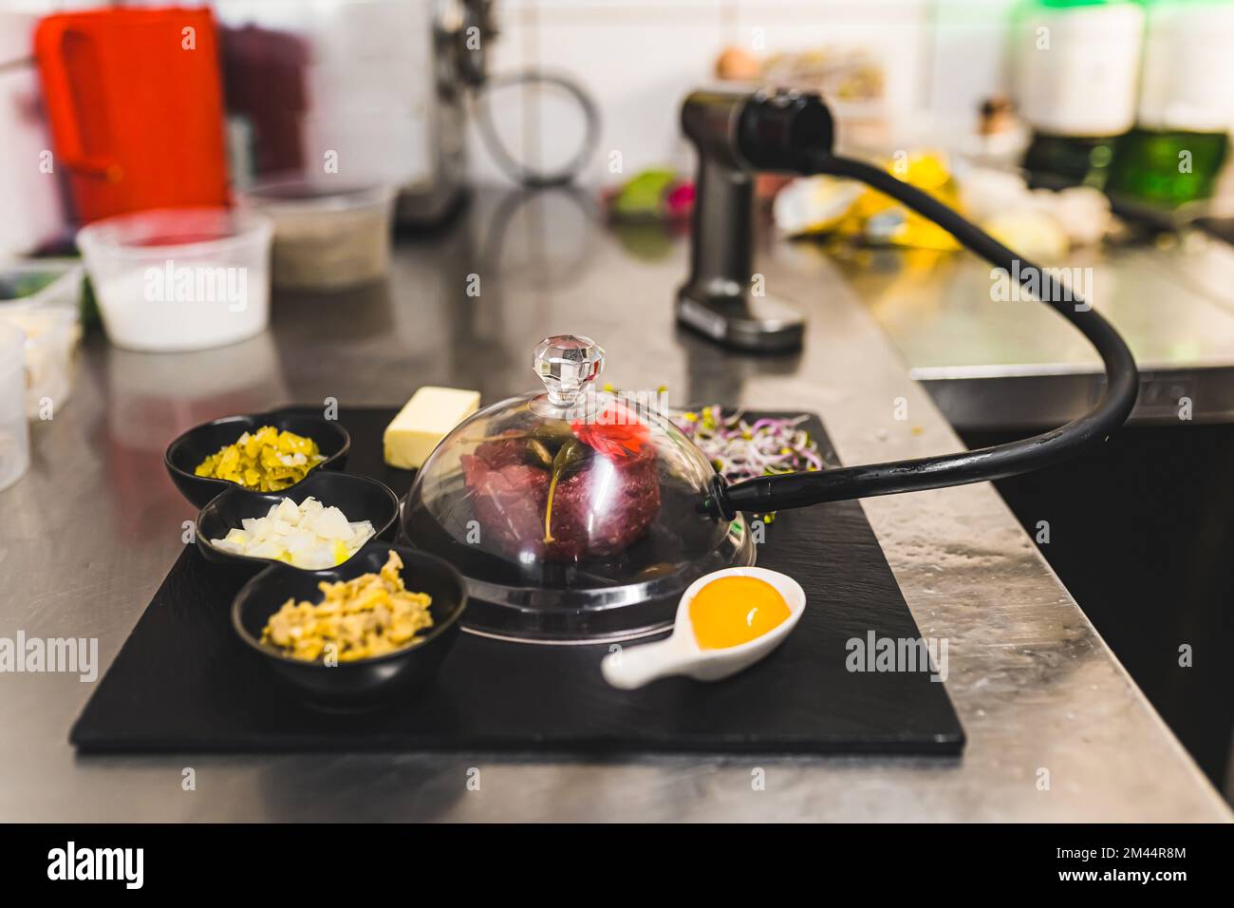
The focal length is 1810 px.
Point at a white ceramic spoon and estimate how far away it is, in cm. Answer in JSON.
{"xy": [689, 649], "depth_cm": 73.4}
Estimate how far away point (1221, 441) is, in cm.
112.6
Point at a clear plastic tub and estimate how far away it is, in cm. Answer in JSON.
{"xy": [180, 277], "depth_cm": 115.1}
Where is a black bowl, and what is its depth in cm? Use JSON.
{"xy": [361, 671], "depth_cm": 69.9}
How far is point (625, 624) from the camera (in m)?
0.78
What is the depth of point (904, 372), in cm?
112.3
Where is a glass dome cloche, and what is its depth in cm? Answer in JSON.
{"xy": [571, 508], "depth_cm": 79.3}
